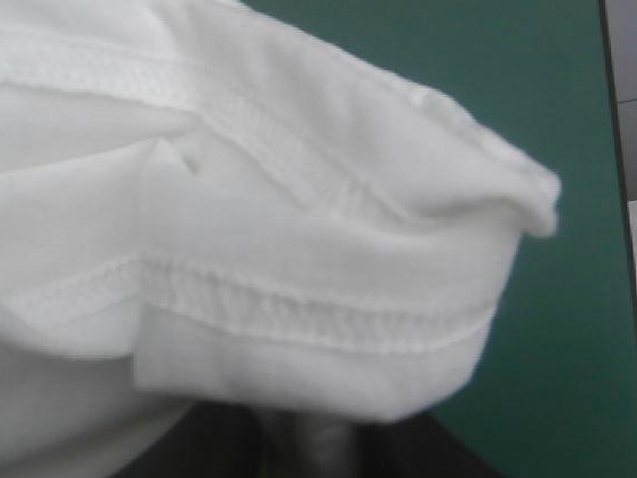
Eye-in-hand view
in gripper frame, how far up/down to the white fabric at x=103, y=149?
up: 47 mm
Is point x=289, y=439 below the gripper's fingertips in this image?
yes
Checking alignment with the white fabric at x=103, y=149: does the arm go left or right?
left
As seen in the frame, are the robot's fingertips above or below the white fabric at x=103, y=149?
below
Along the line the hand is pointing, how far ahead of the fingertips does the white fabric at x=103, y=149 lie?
30 mm
